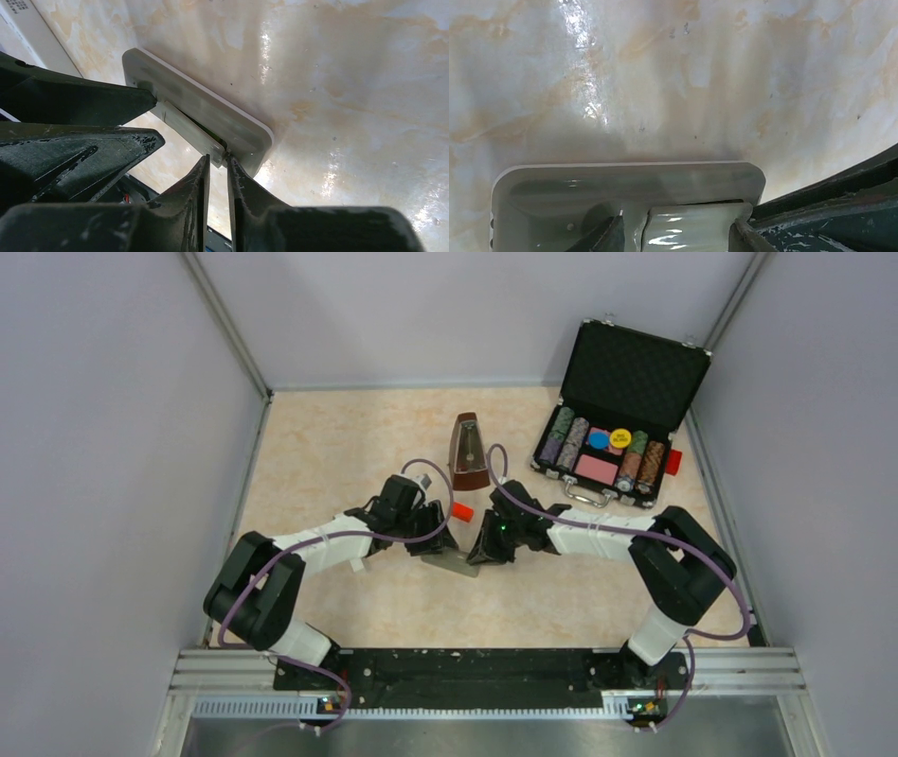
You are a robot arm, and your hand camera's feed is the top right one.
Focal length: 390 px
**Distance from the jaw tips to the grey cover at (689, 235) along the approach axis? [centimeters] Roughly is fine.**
1

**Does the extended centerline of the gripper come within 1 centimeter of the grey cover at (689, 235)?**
nope

